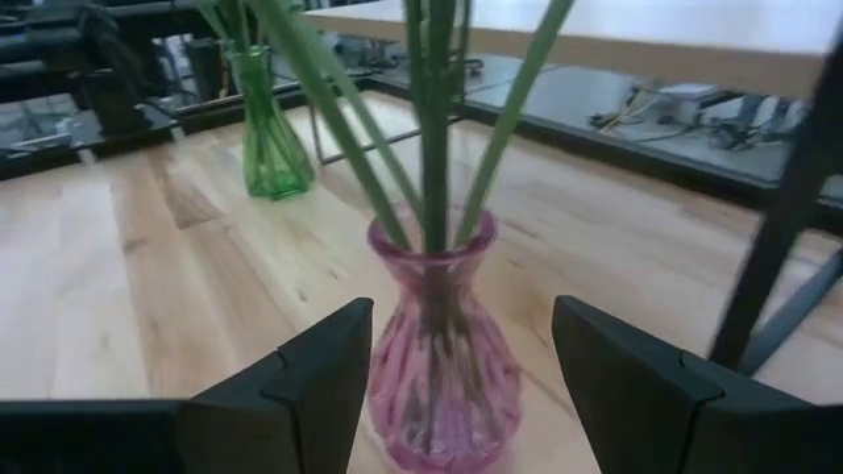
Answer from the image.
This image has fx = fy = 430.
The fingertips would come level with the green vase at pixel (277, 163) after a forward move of 12 inches.
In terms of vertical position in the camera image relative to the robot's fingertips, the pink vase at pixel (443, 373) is further down.
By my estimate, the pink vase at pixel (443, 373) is 5 inches from the camera.
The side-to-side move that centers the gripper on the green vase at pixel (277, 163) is 6 inches to the left.
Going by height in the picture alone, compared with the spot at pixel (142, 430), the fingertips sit higher.
